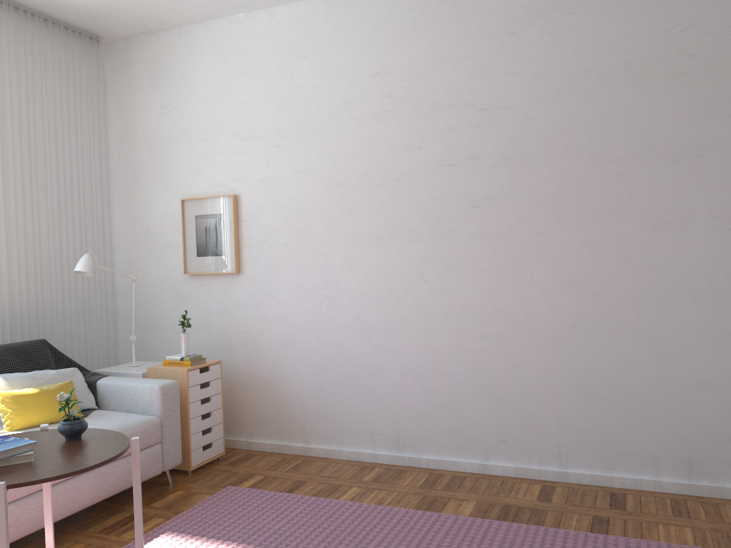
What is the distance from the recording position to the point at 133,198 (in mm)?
4594

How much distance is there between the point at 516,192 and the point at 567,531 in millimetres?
1769

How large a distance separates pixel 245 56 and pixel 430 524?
3.10 meters

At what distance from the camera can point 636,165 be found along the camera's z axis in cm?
329

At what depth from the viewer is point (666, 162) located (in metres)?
3.24

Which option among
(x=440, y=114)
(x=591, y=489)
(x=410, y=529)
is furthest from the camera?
(x=440, y=114)

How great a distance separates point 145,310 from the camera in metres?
4.59

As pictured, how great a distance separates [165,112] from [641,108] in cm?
307

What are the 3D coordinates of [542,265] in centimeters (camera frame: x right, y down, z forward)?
(98, -11, 350)

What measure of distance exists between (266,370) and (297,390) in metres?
0.26

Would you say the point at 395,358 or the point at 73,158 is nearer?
the point at 395,358

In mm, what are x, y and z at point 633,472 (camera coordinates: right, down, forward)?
(1424, 994, 3363)

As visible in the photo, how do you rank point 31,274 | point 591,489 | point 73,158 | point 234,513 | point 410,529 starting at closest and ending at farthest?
point 410,529, point 234,513, point 591,489, point 31,274, point 73,158

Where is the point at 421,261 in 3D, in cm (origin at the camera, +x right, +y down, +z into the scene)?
(33, -14, 377)

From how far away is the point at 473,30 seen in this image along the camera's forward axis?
3.58m

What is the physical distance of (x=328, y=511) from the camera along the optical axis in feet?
10.3

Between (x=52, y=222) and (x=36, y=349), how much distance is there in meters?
0.90

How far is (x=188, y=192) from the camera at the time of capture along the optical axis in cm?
440

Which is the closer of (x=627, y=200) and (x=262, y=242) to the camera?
(x=627, y=200)

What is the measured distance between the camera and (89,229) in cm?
440

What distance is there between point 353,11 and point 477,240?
1.61m

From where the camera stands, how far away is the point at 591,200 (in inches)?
133

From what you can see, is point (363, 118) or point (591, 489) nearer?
point (591, 489)
